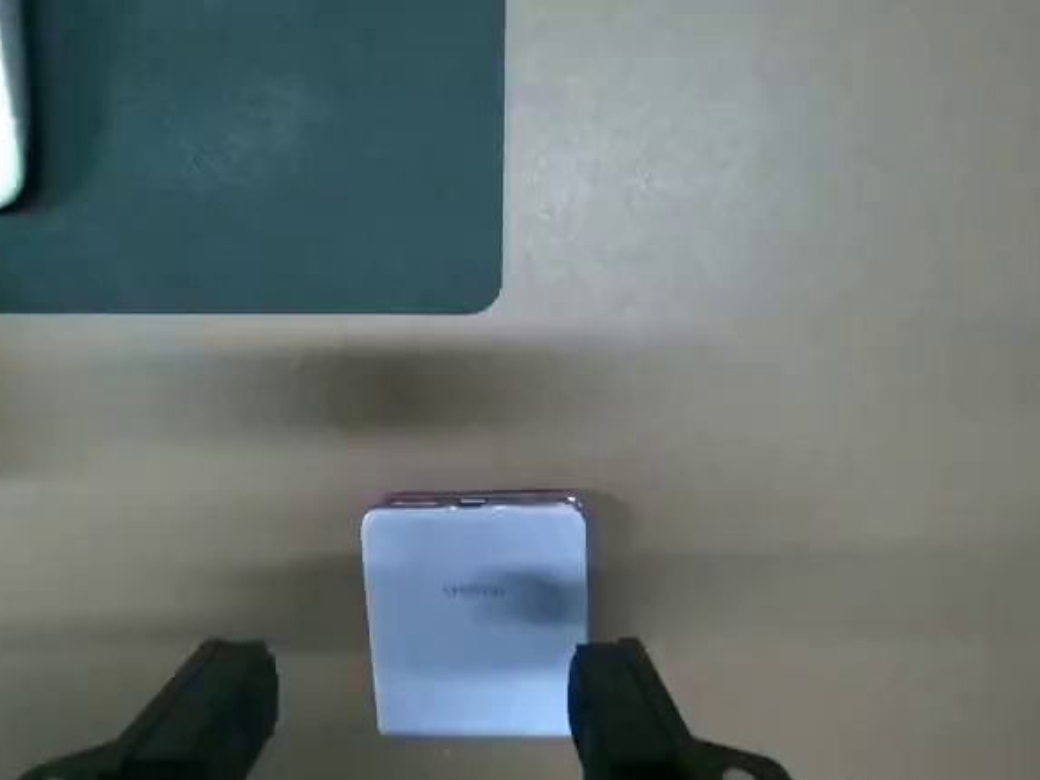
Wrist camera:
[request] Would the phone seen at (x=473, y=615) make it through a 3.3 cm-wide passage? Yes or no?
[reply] no
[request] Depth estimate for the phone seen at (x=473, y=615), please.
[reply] 23.2 cm
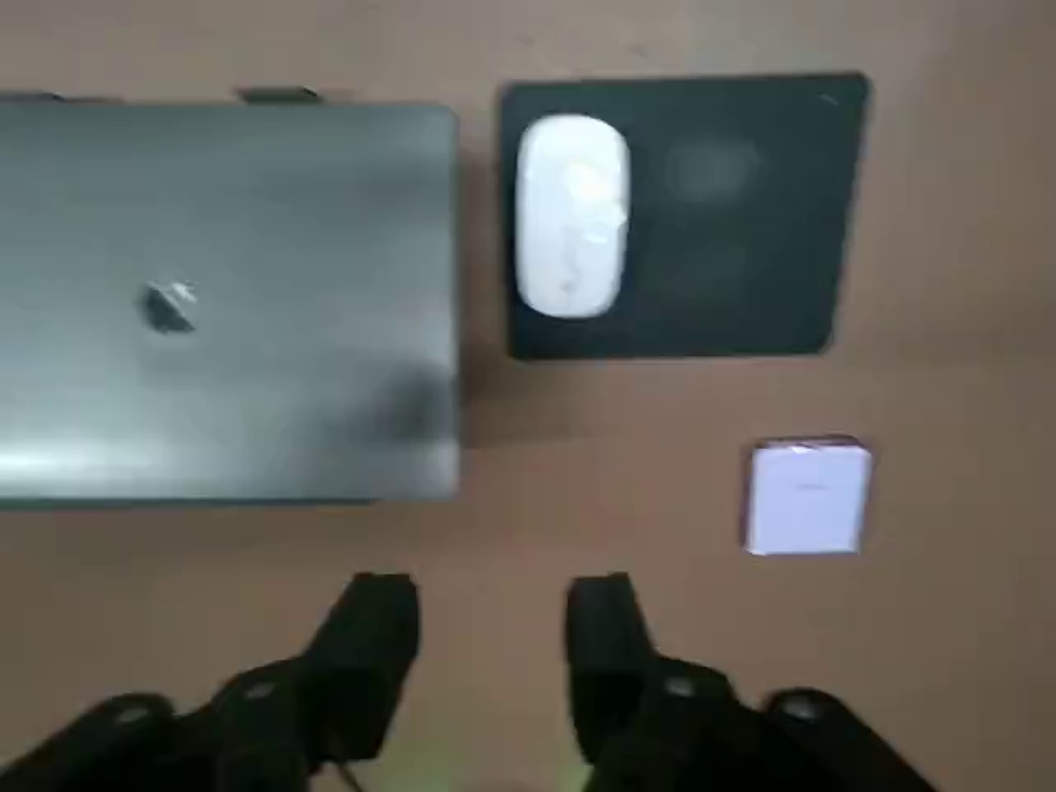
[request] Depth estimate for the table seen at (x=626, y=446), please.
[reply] 43.8 cm
